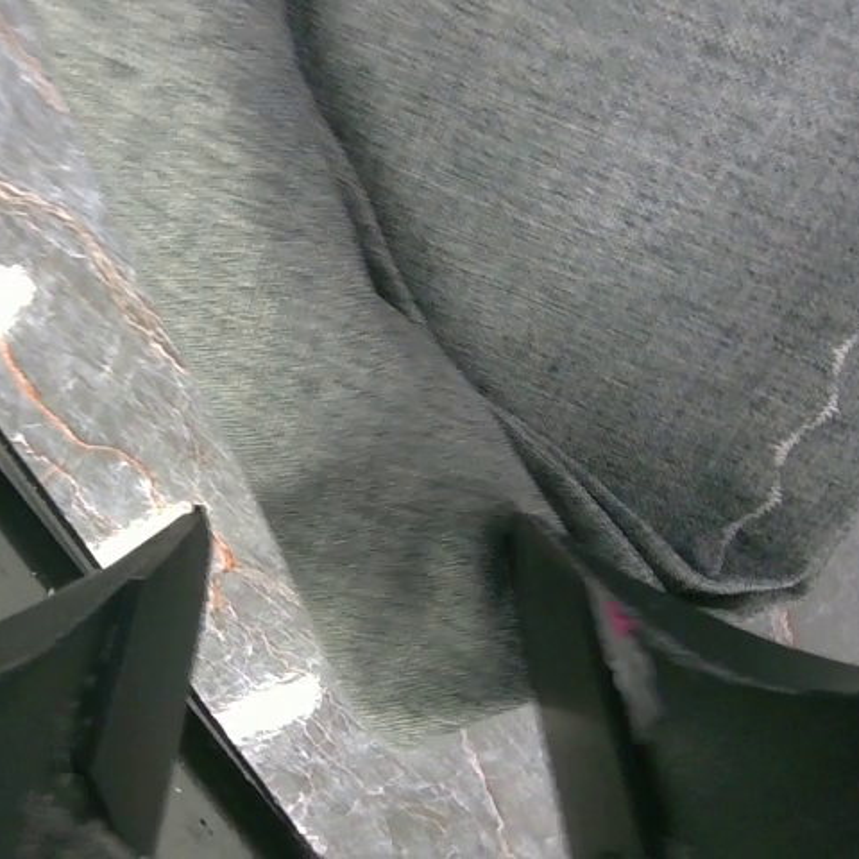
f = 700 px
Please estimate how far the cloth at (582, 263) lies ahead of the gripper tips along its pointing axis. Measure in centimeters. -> The cloth at (582, 263): 4.5 cm.
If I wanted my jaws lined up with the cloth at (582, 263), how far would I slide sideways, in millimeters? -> Roughly 49 mm to the right for the cloth at (582, 263).
